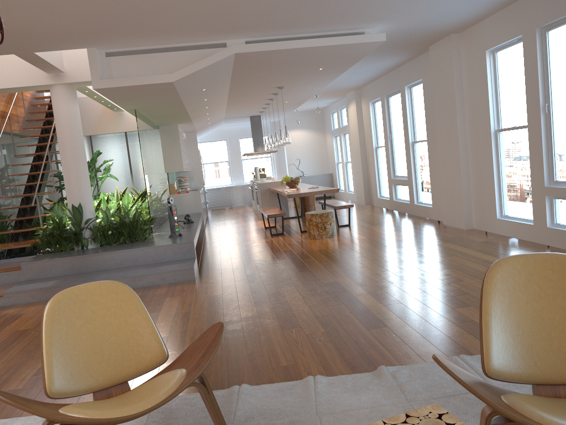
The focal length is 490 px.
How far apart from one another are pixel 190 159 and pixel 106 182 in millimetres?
2590

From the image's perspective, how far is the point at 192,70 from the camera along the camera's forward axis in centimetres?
555

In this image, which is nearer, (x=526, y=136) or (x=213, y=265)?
(x=526, y=136)

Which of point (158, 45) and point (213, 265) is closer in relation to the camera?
point (158, 45)

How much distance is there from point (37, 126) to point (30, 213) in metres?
3.06

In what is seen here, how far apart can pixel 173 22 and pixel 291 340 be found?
10.8 feet

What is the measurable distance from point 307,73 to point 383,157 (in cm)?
370

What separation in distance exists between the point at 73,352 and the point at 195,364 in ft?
2.01

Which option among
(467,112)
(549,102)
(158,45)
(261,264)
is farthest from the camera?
(467,112)

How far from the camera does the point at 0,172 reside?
8.09 meters

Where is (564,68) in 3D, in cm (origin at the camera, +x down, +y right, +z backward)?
(-145, 284, -495)

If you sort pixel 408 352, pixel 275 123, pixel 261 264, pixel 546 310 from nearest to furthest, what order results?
1. pixel 546 310
2. pixel 408 352
3. pixel 261 264
4. pixel 275 123

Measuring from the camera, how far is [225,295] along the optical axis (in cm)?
483

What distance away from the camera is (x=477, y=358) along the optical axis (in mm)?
2791

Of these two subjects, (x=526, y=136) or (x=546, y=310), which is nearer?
(x=546, y=310)

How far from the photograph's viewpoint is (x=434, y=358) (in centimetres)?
163

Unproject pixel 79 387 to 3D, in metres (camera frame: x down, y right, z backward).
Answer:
(0.79, -0.92, -2.21)

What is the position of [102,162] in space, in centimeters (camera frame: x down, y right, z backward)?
(-110, -396, -1076)

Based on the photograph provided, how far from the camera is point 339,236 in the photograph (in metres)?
7.59

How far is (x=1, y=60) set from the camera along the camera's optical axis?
630cm

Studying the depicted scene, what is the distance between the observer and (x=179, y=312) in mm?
4419

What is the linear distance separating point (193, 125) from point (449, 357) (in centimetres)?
914

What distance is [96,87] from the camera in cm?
543
